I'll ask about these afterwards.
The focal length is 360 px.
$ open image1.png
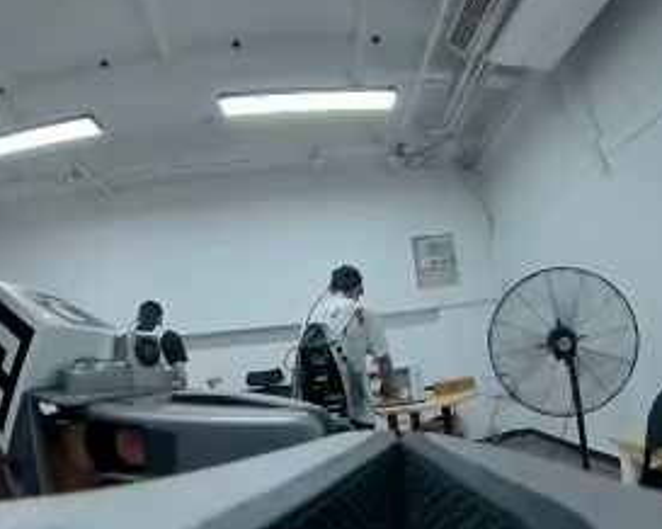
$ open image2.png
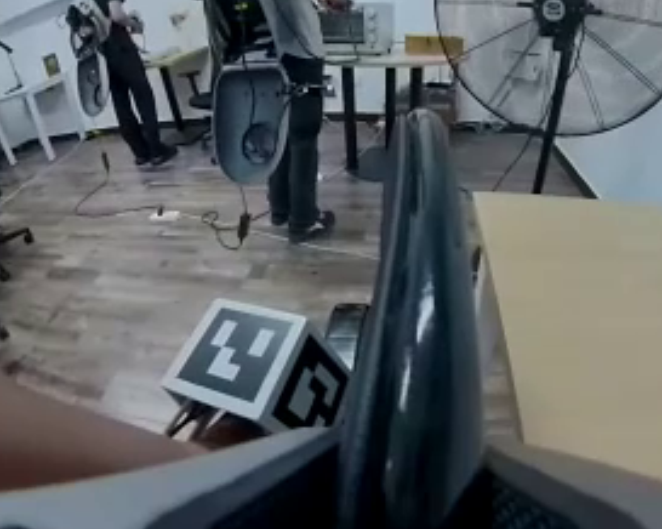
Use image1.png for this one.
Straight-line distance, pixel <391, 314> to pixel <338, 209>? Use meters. 1.27
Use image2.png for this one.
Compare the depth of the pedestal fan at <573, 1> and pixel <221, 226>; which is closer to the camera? pedestal fan at <573, 1>
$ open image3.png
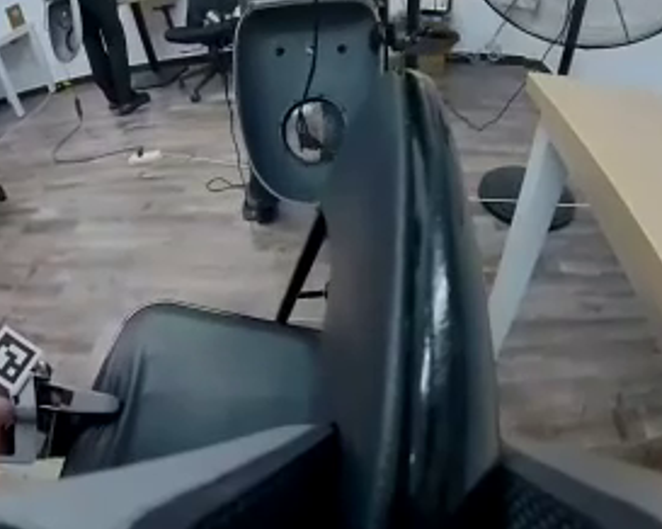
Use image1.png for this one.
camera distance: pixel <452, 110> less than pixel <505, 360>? No
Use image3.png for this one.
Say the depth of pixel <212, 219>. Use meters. 1.54
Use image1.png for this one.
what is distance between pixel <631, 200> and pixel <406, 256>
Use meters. 2.35
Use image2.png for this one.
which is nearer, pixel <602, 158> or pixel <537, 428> pixel <537, 428>
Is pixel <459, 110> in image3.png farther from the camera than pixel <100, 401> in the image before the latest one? Yes
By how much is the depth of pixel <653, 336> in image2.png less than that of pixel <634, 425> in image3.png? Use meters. 0.42
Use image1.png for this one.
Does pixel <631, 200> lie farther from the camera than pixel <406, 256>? No
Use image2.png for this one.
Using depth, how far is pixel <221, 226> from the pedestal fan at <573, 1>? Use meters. 1.90
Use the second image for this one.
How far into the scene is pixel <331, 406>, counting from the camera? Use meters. 0.21
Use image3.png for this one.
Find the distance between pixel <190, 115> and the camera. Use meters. 2.30
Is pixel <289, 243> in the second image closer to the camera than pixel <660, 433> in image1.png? No
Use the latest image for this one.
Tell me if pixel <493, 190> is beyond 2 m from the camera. No
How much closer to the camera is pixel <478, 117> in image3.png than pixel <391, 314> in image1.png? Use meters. 1.80
